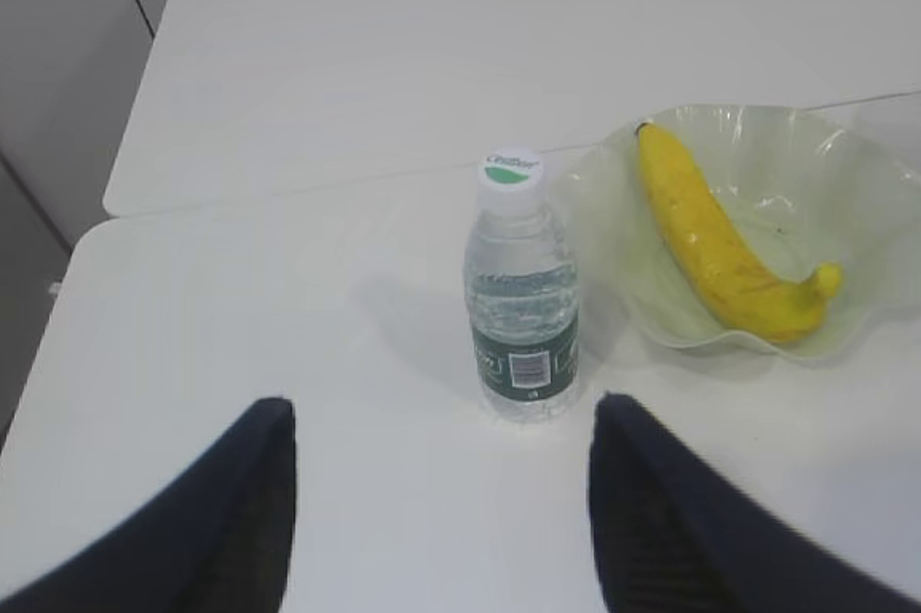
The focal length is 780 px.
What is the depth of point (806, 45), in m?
0.654
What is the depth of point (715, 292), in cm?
46.9
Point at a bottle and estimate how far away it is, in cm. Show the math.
Position in the image: (522, 296)
Opposite edges: (465, 281), (576, 273)
Size in the image = sqrt((576 - 465)^2 + (281 - 273)^2) = 111 px
Physical size ≈ 5.6 cm
Distance from the camera = focal length * physical size / size in the image = 780 * 5.6 / 111 = 39.4 cm
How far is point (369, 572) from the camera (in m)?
0.411
